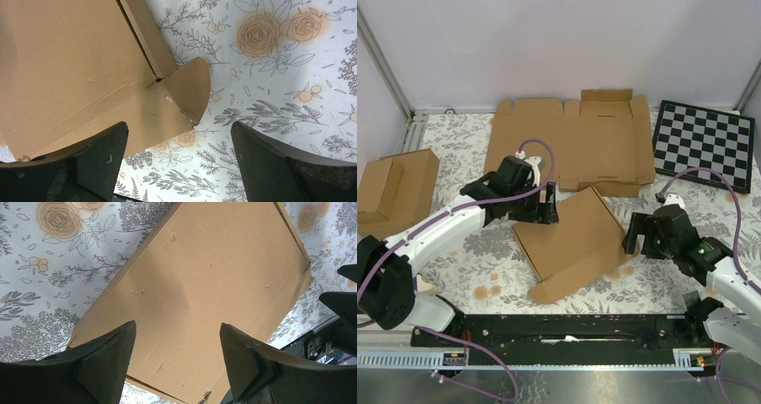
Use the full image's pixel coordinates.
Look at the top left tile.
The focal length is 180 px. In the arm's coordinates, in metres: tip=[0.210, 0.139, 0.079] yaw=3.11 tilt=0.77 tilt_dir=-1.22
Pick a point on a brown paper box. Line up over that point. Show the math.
Brown paper box: pixel (71, 63)
Where the gripper would land: (188, 117)
Error right in the picture ≈ -0.124 m
Error up in the picture ≈ 0.053 m
Picture right, in the arm's axes = (cos(yaw), sin(yaw)) = (cos(3.11), sin(3.11)) = (-1.000, 0.032)
Picture up, in the arm's axes = (-sin(yaw), cos(yaw)) = (-0.032, -1.000)
Move = error right * picture right + error up * picture up = -0.124 * (-1.000, 0.032) + 0.053 * (-0.032, -1.000) = (0.122, -0.057) m
Goal = tip + move = (0.210, 0.139) + (0.122, -0.057) = (0.332, 0.082) m
Distance to move = sqrt(0.122^2 + (-0.057)^2) = 0.135 m
Lined up before the move (within 0.02 m)? 0.135 >= 0.02, so no
